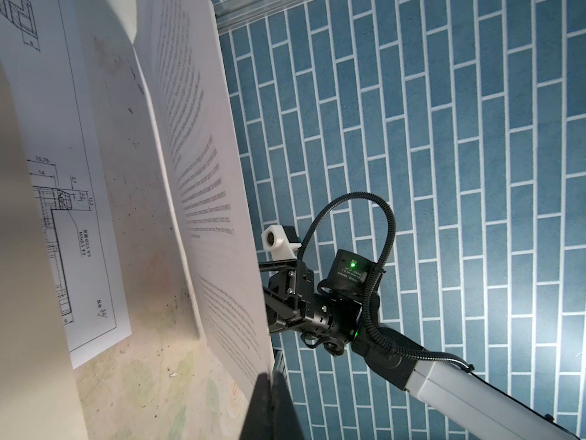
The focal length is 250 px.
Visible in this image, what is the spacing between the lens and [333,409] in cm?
61.4

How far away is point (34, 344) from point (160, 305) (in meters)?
0.099

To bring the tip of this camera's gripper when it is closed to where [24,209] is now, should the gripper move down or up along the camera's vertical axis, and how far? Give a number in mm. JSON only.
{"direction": "up", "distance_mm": 64}

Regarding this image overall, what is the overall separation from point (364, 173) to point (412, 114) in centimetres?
12.9

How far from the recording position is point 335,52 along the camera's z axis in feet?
1.719

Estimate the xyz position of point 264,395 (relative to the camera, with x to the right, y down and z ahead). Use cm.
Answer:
(-0.9, 5.2, 7.5)

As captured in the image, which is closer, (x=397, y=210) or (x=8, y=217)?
(x=8, y=217)

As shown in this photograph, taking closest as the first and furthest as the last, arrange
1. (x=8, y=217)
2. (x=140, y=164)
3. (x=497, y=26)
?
(x=8, y=217)
(x=140, y=164)
(x=497, y=26)

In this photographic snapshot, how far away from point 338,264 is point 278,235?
0.092 metres

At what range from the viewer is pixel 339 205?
55.2cm

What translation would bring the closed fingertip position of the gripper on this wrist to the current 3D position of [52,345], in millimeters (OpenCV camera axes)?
(-124, 7, 31)

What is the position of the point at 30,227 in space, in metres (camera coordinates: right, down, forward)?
(-0.143, 0.003, 0.120)

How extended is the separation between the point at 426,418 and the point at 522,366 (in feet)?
0.735

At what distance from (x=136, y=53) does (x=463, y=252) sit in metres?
0.604

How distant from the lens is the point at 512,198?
504mm

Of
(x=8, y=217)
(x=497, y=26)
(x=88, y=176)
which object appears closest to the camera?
(x=8, y=217)

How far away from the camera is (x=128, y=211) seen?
0.620 ft

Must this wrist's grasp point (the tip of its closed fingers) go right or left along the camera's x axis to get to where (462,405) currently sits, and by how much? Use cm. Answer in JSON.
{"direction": "right", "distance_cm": 20.3}

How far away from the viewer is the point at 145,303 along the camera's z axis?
0.631 ft

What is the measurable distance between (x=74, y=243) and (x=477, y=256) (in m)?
0.631

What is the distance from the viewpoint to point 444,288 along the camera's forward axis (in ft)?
1.764

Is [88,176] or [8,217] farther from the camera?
[88,176]

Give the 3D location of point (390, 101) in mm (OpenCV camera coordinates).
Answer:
(185, -213, 518)

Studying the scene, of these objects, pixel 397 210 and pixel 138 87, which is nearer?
pixel 138 87

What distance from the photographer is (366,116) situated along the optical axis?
0.526m

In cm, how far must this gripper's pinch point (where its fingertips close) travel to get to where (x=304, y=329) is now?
22.7

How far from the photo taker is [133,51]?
225 mm
